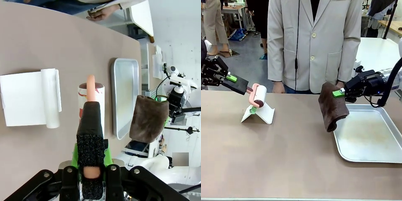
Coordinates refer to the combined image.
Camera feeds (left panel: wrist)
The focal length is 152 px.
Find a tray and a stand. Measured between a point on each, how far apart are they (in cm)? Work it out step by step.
Tray: at (125, 96), depth ≈ 73.0 cm
Stand: at (28, 98), depth ≈ 27.5 cm
Offset in the image plane ≈ 32.8 cm
Depth offset = 73.0 − 27.5 = 45.5 cm
Distance = √(offset in the image plane² + depth offset²) = √(32.8² + 45.5²) = 56.1 cm
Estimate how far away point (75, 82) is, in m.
0.44
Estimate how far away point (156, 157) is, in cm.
85.2
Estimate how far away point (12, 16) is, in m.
0.27
